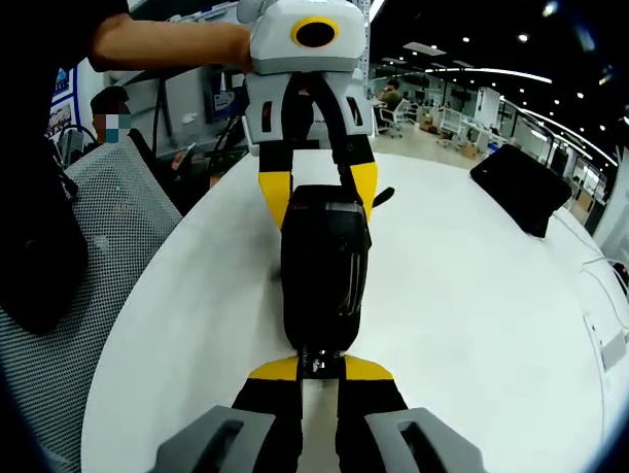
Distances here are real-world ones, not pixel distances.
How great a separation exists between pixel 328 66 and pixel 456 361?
0.779ft

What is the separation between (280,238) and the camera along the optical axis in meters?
0.230

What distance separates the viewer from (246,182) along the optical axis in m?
0.343

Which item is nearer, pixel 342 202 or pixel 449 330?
pixel 342 202

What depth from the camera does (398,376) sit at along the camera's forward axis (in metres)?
0.114

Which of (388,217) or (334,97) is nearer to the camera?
(334,97)

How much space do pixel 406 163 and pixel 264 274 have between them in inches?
15.43

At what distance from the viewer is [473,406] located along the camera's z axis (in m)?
0.085

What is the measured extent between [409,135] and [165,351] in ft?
15.170

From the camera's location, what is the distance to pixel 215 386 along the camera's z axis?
108mm

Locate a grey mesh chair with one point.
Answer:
(104, 215)

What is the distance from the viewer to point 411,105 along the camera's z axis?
4052mm

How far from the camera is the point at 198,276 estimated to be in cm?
18.5

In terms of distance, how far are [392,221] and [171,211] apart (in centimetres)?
29.6

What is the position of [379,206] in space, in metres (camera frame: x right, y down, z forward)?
(0.085, -0.040, 0.276)

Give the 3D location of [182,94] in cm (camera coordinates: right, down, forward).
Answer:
(-142.5, -156.0, 166.6)

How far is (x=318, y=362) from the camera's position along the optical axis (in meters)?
0.113

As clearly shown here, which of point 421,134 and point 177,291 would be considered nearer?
point 177,291
